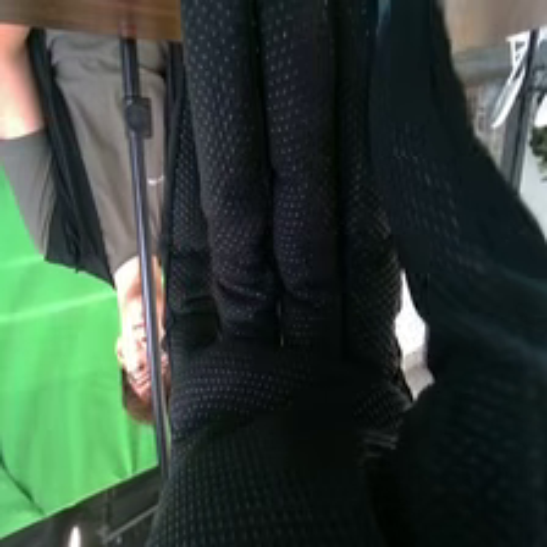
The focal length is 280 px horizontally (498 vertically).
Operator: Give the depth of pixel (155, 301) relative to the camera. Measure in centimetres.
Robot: 41.5 centimetres
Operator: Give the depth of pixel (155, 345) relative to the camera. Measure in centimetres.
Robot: 42.3 centimetres
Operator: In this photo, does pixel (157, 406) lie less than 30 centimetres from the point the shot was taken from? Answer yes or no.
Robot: no
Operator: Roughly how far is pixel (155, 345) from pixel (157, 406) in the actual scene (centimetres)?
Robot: 6.0 centimetres
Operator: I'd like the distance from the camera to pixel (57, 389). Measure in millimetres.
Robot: 1154 millimetres
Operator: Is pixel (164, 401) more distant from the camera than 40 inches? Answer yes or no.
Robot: no
